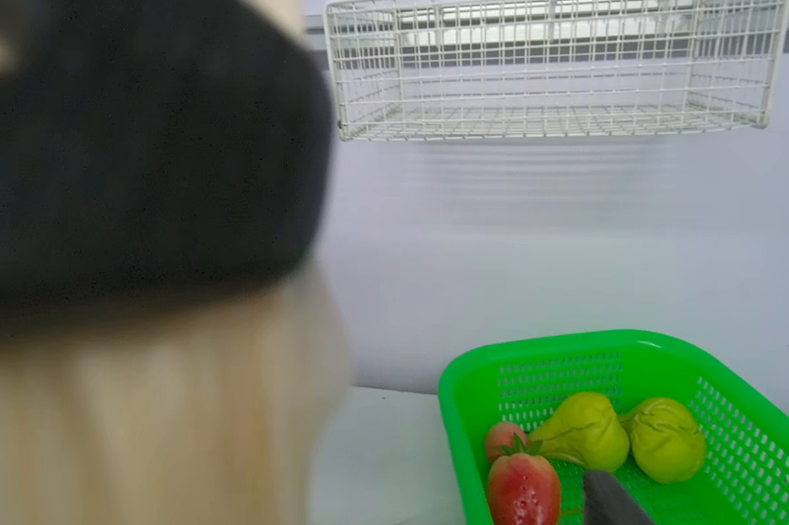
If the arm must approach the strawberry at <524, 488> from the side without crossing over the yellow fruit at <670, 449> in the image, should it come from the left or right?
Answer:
left
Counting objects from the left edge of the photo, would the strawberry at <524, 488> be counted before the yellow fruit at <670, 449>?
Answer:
yes
